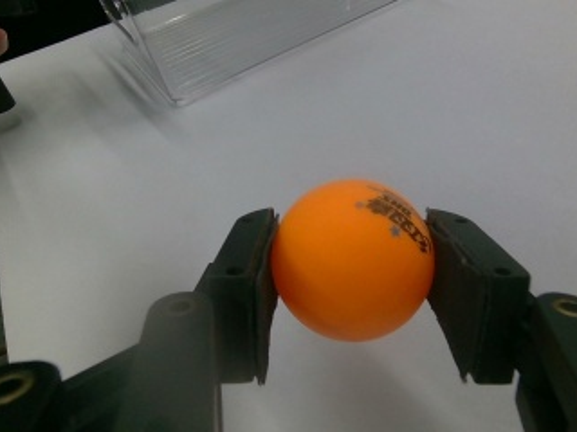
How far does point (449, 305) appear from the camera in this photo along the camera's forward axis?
0.08 m

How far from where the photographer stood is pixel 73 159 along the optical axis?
27.5 centimetres

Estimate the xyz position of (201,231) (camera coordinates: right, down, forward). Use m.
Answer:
(-0.045, 0.008, 0.207)

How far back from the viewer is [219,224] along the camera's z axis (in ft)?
0.68

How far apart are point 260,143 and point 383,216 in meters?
0.18

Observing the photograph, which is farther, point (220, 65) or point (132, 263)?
point (220, 65)

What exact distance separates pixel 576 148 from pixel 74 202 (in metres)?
0.28

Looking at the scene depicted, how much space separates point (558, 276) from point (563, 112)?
112mm

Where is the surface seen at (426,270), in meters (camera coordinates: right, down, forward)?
(0.029, 0.012, 0.080)

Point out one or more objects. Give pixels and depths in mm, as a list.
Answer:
- orange ball [348,260]: 73 mm

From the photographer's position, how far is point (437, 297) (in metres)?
0.09

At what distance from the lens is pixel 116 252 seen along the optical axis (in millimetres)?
209

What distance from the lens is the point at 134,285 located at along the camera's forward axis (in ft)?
0.63

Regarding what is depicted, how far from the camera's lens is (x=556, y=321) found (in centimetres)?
5.8

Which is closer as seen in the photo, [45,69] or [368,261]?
[368,261]

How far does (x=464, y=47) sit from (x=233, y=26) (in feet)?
0.70

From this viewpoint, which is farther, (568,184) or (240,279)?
(568,184)

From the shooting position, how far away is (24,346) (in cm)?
18.4
